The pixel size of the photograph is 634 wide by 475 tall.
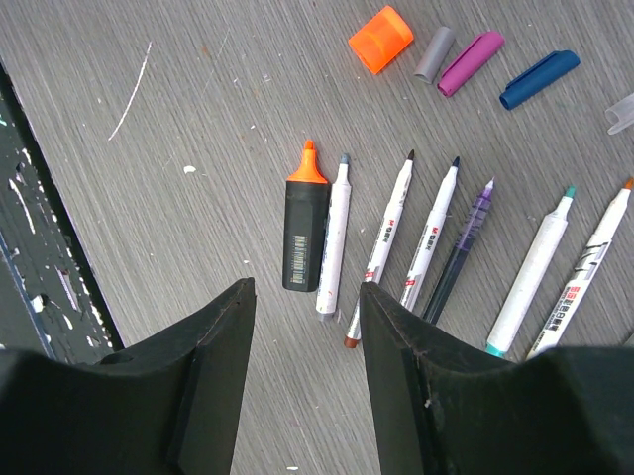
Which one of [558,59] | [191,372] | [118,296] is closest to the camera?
[191,372]

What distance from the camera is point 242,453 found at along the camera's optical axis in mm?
297

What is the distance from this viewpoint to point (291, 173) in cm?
26.7

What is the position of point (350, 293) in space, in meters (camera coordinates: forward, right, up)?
(0.266, 0.026, -0.035)

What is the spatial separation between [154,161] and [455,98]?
215mm

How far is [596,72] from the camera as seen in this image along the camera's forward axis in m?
0.22

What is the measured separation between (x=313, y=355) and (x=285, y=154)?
0.14 m

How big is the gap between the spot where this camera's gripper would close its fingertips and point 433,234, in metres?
0.12

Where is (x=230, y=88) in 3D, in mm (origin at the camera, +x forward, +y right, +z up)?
(271, -57, 107)

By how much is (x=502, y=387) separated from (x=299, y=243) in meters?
0.21

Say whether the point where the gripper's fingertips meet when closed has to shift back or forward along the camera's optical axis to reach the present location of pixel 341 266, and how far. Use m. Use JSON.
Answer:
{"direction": "forward", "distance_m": 0.116}

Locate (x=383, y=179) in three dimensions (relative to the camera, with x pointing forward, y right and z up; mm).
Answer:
(253, 47, 41)

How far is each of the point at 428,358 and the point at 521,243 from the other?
0.649ft

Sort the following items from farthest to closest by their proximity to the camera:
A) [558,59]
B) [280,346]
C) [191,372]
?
[280,346], [558,59], [191,372]

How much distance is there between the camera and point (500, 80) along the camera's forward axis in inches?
9.12

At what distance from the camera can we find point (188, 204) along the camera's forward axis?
28.7cm

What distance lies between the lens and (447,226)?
247 millimetres

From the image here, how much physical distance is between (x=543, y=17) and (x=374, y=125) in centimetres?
11.2

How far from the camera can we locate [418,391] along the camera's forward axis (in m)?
0.07

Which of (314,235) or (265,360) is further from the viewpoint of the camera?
(265,360)

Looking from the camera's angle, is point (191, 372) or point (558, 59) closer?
point (191, 372)

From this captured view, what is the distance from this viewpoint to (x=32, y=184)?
1.042 feet

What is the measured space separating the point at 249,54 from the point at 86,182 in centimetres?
16.3

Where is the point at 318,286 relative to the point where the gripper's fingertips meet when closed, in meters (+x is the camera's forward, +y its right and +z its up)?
(0.119, 0.007, -0.013)

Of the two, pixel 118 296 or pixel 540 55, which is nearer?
pixel 540 55

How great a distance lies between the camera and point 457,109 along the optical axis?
23.9cm

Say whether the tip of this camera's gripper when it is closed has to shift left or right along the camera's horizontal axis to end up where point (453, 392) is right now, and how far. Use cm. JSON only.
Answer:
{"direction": "right", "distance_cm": 2.1}
